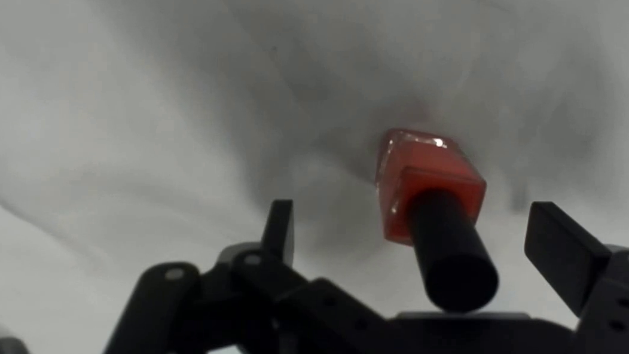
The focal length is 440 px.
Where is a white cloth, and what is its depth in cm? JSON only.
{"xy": [185, 75], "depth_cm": 16.8}
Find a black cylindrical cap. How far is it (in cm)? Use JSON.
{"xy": [458, 271], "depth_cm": 10.5}
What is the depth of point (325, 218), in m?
0.186
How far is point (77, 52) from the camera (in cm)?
16.6
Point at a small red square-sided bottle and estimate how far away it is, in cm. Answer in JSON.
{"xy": [424, 163], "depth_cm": 13.7}
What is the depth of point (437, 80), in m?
0.164
